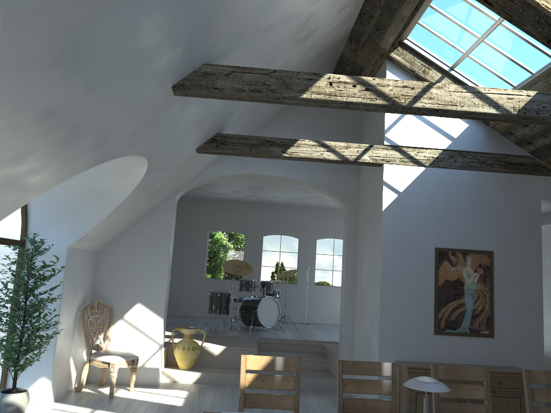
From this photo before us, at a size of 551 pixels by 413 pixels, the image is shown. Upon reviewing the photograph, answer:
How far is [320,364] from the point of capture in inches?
307

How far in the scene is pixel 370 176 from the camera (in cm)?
661

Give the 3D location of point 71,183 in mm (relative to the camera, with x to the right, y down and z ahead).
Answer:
(-2344, -263, 5492)

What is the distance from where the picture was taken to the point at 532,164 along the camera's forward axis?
6128 millimetres

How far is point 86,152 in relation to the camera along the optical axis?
3.88m

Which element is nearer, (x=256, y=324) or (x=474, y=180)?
(x=474, y=180)

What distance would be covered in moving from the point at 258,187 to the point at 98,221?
4758 millimetres

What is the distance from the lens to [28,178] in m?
3.58

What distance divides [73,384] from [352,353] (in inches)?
150

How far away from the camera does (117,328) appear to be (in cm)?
672

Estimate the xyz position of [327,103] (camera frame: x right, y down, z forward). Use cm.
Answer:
(45, -88, 407)

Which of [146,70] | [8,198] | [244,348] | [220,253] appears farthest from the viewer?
[220,253]

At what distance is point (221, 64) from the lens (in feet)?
13.9

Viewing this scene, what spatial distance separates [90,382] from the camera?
659 cm

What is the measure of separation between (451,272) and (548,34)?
2.83 m

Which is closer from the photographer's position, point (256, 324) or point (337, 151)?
point (337, 151)

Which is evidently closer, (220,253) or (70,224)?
(70,224)

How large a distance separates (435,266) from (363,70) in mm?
2927

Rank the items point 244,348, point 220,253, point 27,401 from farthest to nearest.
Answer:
point 220,253 > point 244,348 > point 27,401

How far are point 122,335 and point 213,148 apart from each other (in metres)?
3.00

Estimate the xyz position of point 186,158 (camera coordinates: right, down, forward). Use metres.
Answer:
(-1.11, -0.60, 5.93)

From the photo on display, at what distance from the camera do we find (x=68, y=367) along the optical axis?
598 cm

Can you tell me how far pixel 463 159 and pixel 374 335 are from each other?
8.18 feet
